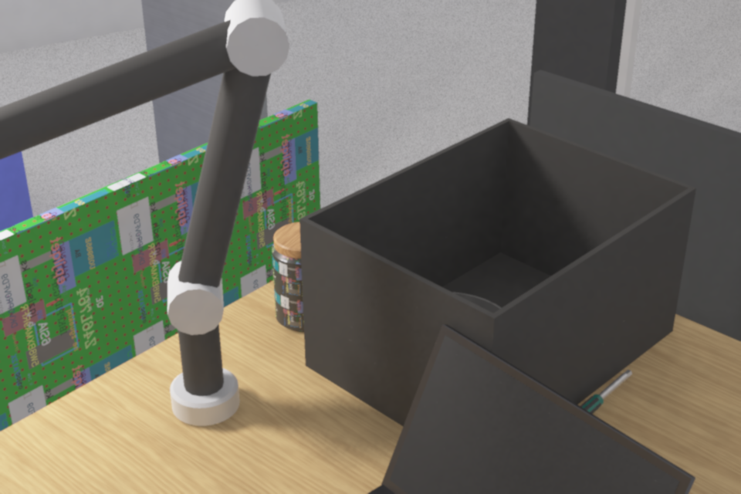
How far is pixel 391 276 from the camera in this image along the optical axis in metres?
1.29

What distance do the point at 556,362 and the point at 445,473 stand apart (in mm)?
208

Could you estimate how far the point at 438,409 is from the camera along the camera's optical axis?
4.060ft

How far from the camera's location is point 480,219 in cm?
165.2

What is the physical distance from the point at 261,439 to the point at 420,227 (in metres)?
0.37

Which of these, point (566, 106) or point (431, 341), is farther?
point (566, 106)

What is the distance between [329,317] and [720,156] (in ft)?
2.54

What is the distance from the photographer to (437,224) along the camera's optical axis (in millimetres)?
1577

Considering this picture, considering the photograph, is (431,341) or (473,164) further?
(473,164)

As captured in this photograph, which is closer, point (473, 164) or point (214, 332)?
point (214, 332)

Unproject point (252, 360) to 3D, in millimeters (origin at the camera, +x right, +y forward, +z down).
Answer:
(-154, 1500, 149)

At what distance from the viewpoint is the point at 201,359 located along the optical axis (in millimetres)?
1354

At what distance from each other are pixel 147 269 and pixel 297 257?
39.2 cm

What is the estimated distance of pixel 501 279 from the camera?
1660mm

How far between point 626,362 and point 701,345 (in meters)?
0.12

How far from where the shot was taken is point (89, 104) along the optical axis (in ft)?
3.72

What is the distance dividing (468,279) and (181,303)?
508mm

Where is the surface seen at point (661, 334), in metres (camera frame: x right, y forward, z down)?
(0.387, 1.530, 0.117)

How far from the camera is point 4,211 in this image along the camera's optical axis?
2369mm

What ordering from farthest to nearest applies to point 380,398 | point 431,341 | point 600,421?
point 380,398 > point 431,341 > point 600,421

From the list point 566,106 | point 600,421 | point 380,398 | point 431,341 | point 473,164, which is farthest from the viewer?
point 566,106

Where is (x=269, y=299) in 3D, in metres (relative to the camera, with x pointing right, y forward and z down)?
(-0.142, 1.622, 0.075)

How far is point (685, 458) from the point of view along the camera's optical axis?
1.34 metres
